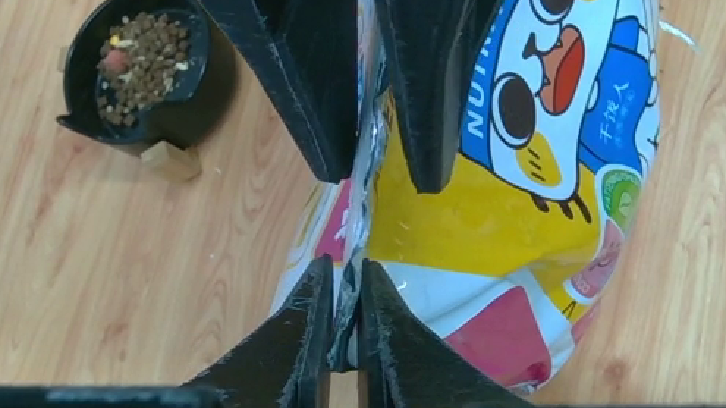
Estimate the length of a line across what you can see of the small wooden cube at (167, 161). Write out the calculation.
Physical size ≈ 4.8 cm
Endpoints: (141, 156), (202, 169)
Size in the image = √((202 - 141)² + (169 - 156)²) = 62 px
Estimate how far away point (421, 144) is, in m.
0.12
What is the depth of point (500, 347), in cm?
22.7
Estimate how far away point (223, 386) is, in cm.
7.8
